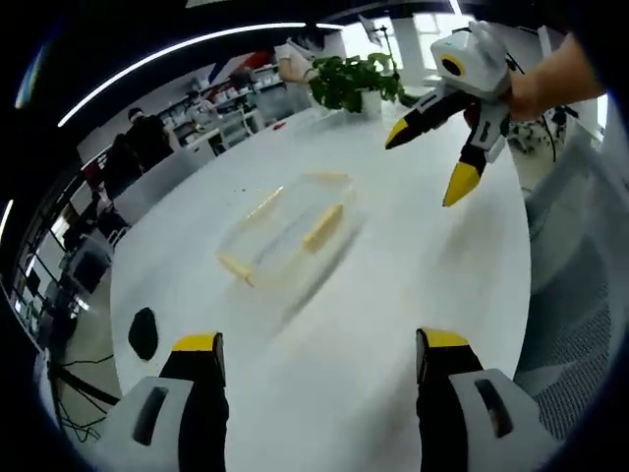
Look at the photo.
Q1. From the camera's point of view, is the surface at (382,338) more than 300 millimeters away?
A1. nope

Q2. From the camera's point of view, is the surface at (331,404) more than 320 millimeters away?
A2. nope

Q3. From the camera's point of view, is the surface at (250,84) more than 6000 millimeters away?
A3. nope

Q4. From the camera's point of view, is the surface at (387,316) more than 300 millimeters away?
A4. nope

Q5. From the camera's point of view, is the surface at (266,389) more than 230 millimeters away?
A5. nope

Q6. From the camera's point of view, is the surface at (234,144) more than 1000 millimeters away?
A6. yep

